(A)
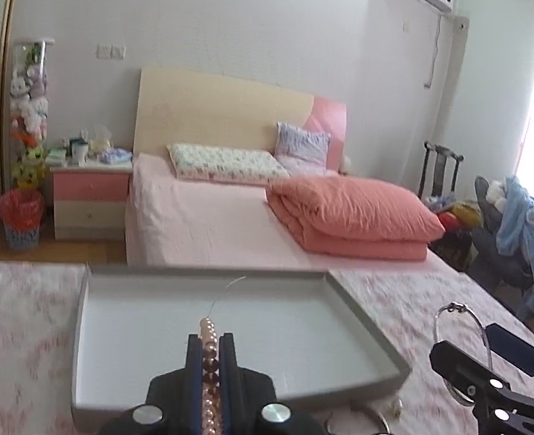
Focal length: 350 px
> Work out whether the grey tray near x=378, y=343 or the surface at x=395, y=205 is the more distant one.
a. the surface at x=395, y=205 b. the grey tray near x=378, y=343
a.
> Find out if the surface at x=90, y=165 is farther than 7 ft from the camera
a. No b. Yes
a.
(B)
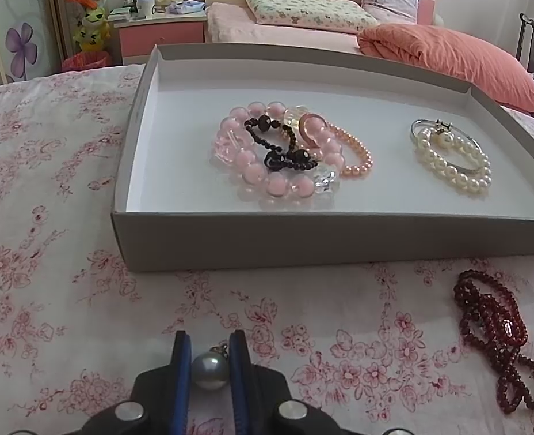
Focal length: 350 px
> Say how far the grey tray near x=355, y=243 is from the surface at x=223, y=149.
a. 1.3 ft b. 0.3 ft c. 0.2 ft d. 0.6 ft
b.
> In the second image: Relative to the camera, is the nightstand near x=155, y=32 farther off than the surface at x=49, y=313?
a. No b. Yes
b.
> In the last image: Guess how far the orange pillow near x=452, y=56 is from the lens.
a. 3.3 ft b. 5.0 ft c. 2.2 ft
a.
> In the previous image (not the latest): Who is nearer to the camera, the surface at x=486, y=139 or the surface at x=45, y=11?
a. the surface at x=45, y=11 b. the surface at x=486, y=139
a.
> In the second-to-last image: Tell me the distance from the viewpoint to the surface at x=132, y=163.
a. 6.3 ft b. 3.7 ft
a.
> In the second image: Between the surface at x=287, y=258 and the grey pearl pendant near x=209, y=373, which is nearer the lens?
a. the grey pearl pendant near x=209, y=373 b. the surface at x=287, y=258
a.
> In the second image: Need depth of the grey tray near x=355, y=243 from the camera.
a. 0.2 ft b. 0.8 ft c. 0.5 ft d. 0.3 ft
c.
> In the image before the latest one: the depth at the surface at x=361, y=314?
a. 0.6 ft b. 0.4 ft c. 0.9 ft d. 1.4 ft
d.
